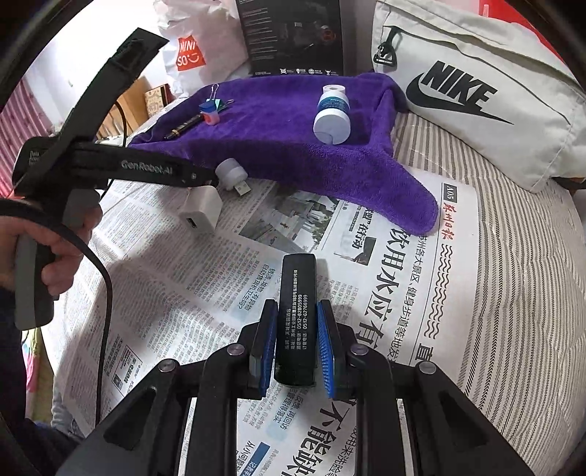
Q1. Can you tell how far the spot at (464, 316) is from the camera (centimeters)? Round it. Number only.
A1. 11

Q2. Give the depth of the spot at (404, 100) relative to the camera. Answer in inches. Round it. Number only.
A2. 9

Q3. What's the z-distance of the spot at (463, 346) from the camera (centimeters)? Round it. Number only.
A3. 10

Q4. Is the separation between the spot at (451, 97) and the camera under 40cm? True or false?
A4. True.

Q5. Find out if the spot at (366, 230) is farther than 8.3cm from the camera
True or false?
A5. True.

